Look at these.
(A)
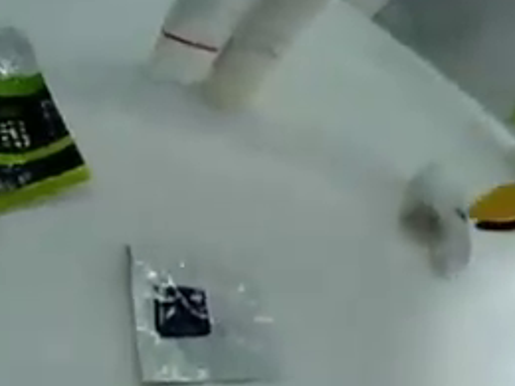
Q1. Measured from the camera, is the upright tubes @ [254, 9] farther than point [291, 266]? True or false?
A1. true

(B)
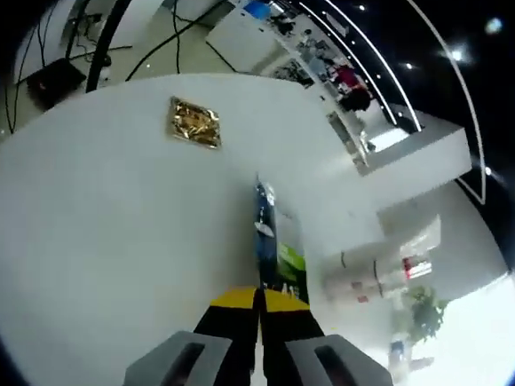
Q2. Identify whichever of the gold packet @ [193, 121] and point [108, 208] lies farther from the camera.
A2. the gold packet @ [193, 121]

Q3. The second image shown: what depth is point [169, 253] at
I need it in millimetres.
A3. 117 millimeters

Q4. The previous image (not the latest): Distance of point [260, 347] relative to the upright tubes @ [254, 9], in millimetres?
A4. 206 millimeters

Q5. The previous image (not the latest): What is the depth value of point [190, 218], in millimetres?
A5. 203 millimeters

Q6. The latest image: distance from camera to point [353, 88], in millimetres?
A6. 3563 millimeters

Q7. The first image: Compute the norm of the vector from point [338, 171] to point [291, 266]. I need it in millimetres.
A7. 126 millimeters

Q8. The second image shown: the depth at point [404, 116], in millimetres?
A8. 3924 millimeters

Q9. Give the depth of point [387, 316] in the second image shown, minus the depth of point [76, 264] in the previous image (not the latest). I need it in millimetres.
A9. 386 millimeters

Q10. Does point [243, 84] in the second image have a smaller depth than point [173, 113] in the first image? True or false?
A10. false

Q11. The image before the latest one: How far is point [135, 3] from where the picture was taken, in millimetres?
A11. 360 millimeters

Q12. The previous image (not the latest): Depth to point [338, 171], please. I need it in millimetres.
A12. 320 millimeters

